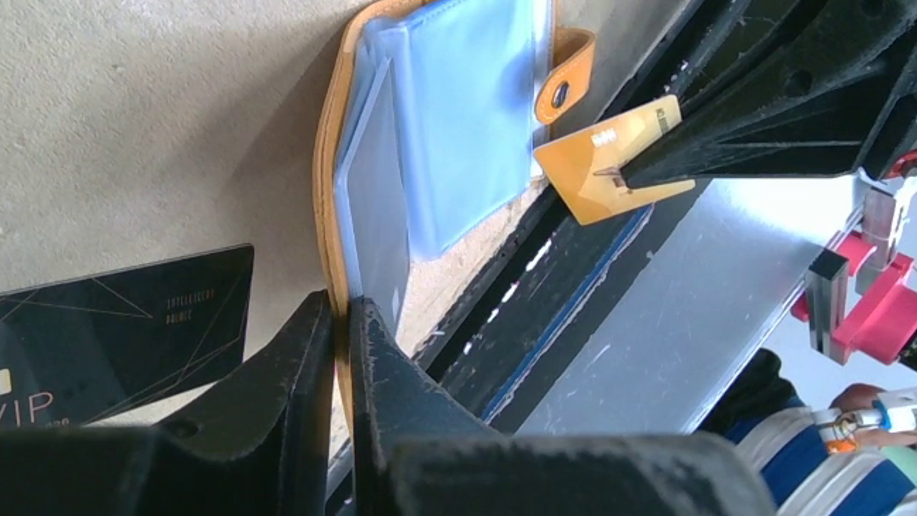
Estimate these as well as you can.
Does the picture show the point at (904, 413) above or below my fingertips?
below
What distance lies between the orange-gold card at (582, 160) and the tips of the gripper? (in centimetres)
about 13.7 centimetres
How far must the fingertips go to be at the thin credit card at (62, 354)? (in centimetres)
about 8.1 centimetres
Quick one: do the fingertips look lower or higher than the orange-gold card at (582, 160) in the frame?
lower
